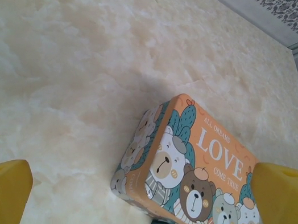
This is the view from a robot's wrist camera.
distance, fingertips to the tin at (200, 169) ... 17.5 centimetres
